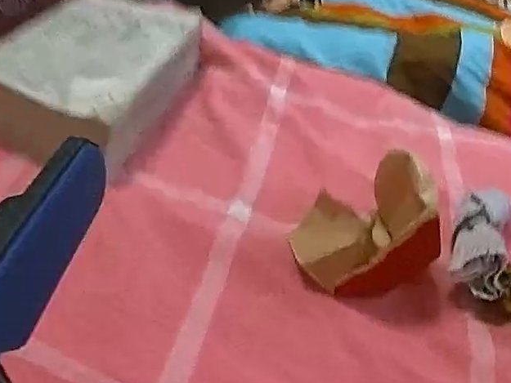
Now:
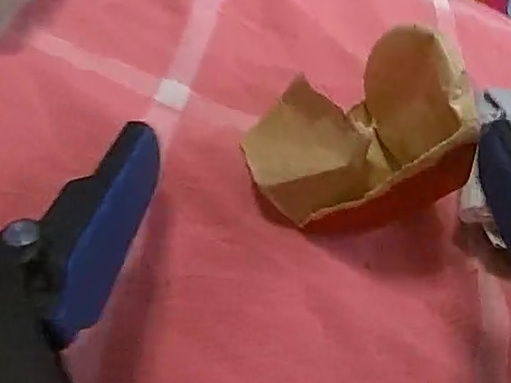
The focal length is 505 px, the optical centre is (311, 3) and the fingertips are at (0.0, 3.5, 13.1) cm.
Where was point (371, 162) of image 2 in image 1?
[378, 243]
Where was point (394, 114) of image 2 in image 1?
[395, 212]
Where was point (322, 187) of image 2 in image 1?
[342, 260]
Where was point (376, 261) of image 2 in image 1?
[388, 314]
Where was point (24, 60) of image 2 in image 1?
[131, 193]
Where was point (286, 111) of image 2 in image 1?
[317, 214]
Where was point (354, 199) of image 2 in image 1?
[362, 266]
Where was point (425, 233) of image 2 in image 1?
[426, 294]
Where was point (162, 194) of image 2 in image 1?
[232, 274]
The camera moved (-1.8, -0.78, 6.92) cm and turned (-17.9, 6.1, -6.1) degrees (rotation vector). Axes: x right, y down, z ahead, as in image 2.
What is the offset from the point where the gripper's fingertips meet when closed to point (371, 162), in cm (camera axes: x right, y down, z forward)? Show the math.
Same point in image 1: (378, 243)
Lens distortion: too large to triangulate
Depth ≈ 11.9 cm
Right of the camera ≈ 1.5 cm
Down from the camera ≈ 3.9 cm
From the fingertips = (right, down, depth) - fingertips = (1.5, 3.9, 11.9) - (0.0, 3.5, 13.1) = (1.5, 0.4, -1.2) cm
Is that point where the fingertips would close? yes
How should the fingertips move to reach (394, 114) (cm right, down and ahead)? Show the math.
Same point in image 1: (395, 212)
Lens distortion: large, but it mostly cancels out here
With the camera's turn undone = (395, 212) rotated by (17.9, -6.1, 6.1) degrees = (323, 47)
Shift in x = 323 - 394 = -71 px
Pixels from centre = 323 - 311 = 12 px
Depth = (focal length · move right - pixels from centre · move ahead) / shift = (505 · (-1.8) - 12 · 6.92) / (-71) = (-909 - 83.04) / (-71) = -992.04 / (-71) = 14.0 cm
Right of the camera ≈ 2.4 cm
Down from the camera ≈ 3.2 cm
From the fingertips = (right, down, depth) - fingertips = (2.4, 3.2, 14.0) - (0.0, 3.5, 13.1) = (2.4, -0.3, 0.9) cm
Is that point where the fingertips would close? maybe
